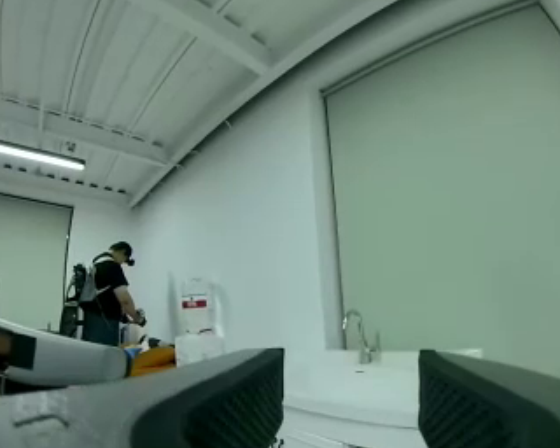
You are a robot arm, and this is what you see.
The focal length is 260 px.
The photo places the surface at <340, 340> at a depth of 4.6 feet.
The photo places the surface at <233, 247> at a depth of 6.8 feet.
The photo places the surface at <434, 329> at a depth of 3.4 feet.
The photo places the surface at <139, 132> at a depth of 9.4 feet.
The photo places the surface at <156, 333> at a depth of 10.9 feet.
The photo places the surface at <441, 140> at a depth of 3.8 feet.
